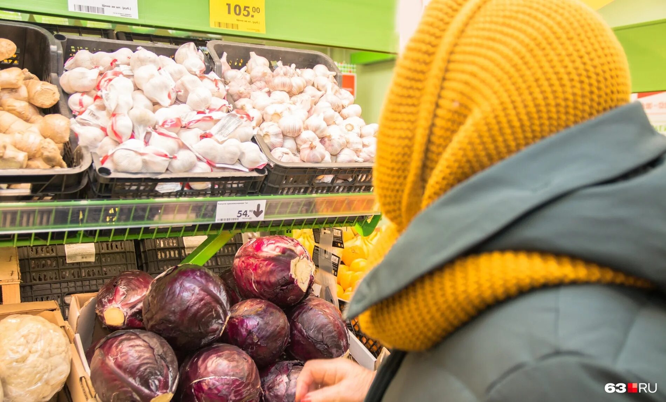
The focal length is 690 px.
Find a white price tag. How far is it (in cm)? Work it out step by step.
Location: (240, 211)
Edge pixels: (215, 212), (265, 209)
Apparent size = √((265 − 215)² + (212 − 209)²) = 50 px
Actual size ≈ 9.6 cm
Depth = focal length × actual size / apparent size = 690 × 9.6 / 50 = 132.5 cm
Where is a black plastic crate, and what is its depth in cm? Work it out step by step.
Location: (270, 54)
Edge pixels: (209, 50), (337, 66)
Apparent size = √((337 − 209)² + (66 − 50)²) = 129 px
Actual size ≈ 36.6 cm
Depth = focal length × actual size / apparent size = 690 × 36.6 / 129 = 195.8 cm
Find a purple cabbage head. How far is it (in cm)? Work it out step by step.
Location: (186, 307)
Edge pixels: (143, 306), (228, 307)
Apparent size = √((228 − 143)² + (307 − 306)²) = 85 px
Actual size ≈ 16.8 cm
Depth = focal length × actual size / apparent size = 690 × 16.8 / 85 = 136.4 cm
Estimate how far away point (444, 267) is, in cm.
79.7
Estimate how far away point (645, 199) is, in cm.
75.8
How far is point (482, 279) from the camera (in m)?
0.770
